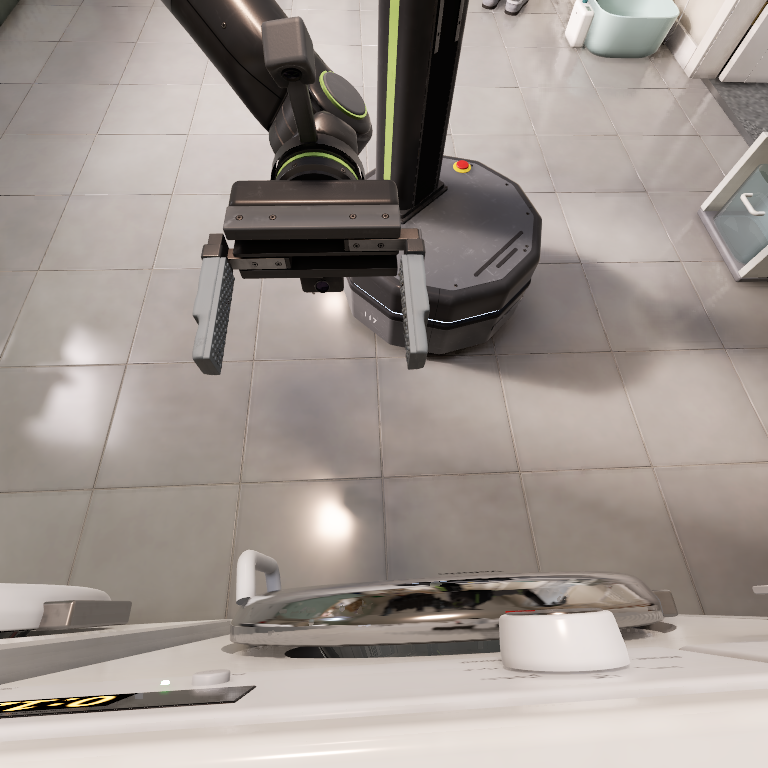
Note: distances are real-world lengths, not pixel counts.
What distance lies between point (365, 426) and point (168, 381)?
1.742ft

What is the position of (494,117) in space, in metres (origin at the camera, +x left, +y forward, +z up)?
(-0.445, 1.696, 1.073)

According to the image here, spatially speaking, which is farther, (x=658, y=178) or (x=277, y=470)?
(x=658, y=178)

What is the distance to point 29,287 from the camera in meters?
1.23

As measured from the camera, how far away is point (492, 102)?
1745mm

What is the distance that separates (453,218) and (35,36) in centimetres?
221.4

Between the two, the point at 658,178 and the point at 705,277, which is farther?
the point at 658,178

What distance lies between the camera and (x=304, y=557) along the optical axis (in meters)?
0.92

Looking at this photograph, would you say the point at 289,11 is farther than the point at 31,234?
Yes

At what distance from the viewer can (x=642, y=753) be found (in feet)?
0.36

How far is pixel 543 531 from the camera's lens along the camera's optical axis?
0.96 m

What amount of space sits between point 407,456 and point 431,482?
0.276 ft

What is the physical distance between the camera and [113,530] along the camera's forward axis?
36.56 inches

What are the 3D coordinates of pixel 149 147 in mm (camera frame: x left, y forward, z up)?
(857, 1539, 864)

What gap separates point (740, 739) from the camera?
0.11 meters

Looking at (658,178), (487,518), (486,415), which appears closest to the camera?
(487,518)

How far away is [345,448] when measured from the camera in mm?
1033

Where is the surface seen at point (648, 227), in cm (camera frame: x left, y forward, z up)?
(-89.8, 142.9, 53.1)

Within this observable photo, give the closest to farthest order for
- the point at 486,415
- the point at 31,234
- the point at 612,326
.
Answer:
the point at 486,415
the point at 612,326
the point at 31,234

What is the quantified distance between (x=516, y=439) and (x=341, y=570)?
52.1 cm

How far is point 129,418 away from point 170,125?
1.22 meters

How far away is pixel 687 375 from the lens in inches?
45.75

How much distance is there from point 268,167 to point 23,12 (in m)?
1.65
